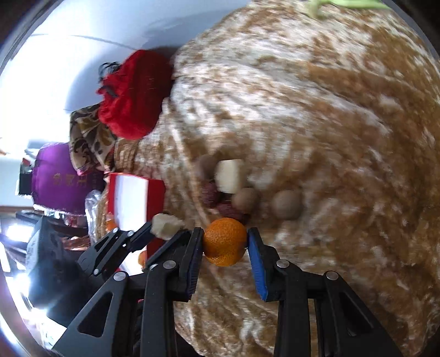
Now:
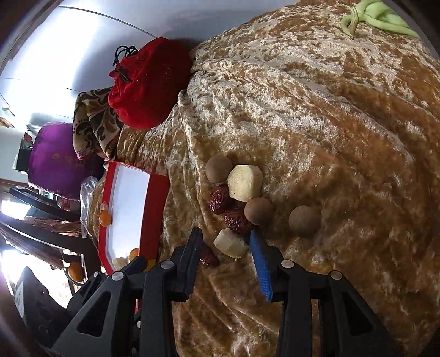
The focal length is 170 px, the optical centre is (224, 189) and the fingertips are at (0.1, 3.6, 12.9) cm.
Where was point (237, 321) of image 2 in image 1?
[241, 307]
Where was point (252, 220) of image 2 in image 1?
[242, 209]
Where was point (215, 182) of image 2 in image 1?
[205, 179]
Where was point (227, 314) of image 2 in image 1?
[231, 301]
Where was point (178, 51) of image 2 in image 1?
[157, 61]
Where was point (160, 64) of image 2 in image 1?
[142, 76]
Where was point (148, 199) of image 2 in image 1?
[149, 204]
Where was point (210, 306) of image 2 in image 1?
[216, 295]
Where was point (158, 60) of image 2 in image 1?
[140, 72]
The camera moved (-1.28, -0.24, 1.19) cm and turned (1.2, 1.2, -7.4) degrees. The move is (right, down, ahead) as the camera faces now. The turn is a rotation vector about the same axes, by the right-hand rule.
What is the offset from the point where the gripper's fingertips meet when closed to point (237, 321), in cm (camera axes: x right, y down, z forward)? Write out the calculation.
In image 1: (241, 307)
Lens distortion: too large to triangulate
Depth by eye ≈ 12.2 cm
Right of the camera ≈ 1.2 cm
Down from the camera ≈ 12.3 cm
From the fingertips = (right, down, depth) - fingertips = (1.2, 12.3, 12.2) - (0.1, 3.6, 12.9) = (1.1, 8.7, -0.7) cm
Between the fingers? no
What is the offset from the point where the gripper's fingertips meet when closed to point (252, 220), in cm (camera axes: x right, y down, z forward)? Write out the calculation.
In image 1: (242, 209)
Lens distortion: too large to triangulate
Depth by eye ≈ 12.4 cm
Right of the camera = (x - centre x) × depth / focal length = (252 - 224) × 12.4 / 170 = 2.0 cm
Down from the camera = (y - centre y) × depth / focal length = (220 - 189) × 12.4 / 170 = 2.3 cm
From the fingertips = (right, down, depth) - fingertips = (2.0, 2.3, 12.4) - (0.1, 3.6, 12.9) = (1.9, -1.3, -0.5) cm
Between the fingers? maybe
